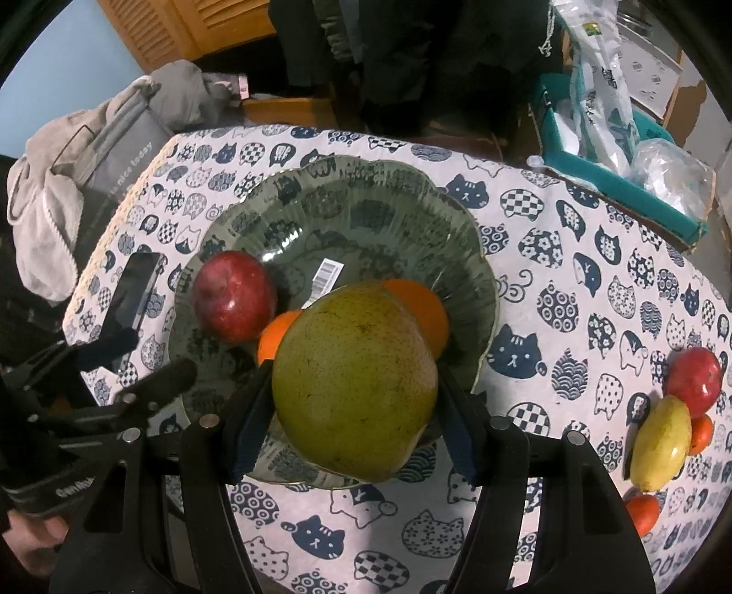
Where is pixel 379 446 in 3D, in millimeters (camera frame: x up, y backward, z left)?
(-46, -78, -8)

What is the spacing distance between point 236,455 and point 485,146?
68.1 cm

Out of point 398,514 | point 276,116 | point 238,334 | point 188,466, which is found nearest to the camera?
point 188,466

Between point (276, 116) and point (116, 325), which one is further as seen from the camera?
point (276, 116)

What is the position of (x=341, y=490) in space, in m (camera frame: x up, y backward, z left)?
(-0.139, -0.166, 0.009)

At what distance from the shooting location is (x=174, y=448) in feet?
0.207

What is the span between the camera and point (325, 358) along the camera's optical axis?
0.274 ft

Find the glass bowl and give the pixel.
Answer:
(467, 238)

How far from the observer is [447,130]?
60.0 centimetres

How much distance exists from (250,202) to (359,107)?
58.3 centimetres

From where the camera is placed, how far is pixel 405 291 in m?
0.164

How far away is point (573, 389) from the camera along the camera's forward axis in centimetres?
15.0

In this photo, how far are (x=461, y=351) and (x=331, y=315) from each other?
109 millimetres

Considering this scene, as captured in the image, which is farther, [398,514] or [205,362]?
[205,362]

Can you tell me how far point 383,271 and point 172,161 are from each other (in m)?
0.399

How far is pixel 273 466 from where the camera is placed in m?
0.181

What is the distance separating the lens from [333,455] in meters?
0.079

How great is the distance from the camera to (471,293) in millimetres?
165
